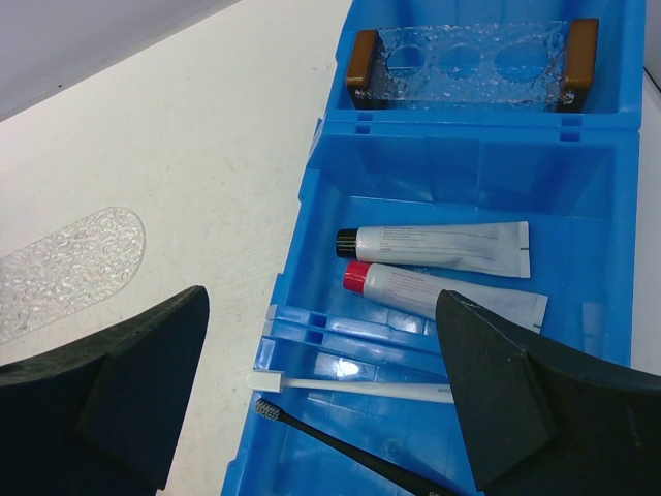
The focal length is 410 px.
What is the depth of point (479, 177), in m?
0.315
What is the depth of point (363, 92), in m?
0.354
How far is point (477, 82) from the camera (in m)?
0.326
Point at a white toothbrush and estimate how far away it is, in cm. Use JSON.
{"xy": [270, 381], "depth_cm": 30.1}
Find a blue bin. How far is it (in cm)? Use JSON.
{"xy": [559, 173], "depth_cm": 28.2}
